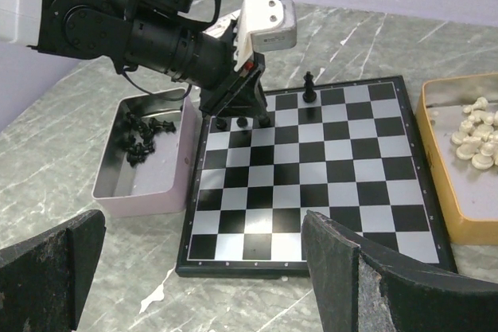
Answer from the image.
Prompt: sideways offset the black pawn at 309,95 vs gripper
(in cm) A rough figure will do.
Response: About 13 centimetres right.

Prompt: Looking down the gripper's axis, how far ahead of the tips is the black pawn at 309,95, in cm? A rough figure will do.
Response: 31 centimetres along the approach axis.

Prompt: How far forward must the end effector still travel before its fingertips come level with the board at 334,162, in cm? A rough figure will do.
Response: Looks like 20 centimetres.

Prompt: Left of the end effector or right of it, where's the tan tray at 493,200?
Response: Right.

Prompt: In gripper-forward terms, how far away is the tan tray at 493,200 from the tips, in cm? A rough figure will do.
Response: Estimated 13 centimetres.

